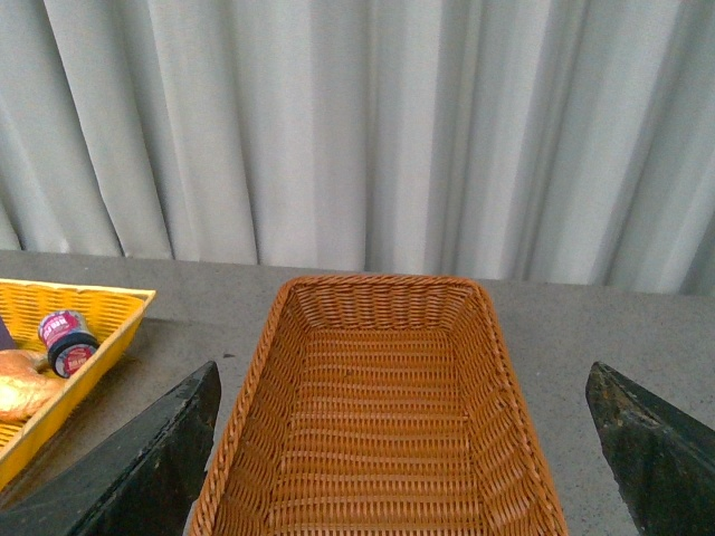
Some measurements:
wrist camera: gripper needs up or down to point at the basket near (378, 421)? Down
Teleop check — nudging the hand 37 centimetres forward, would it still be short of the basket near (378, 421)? No
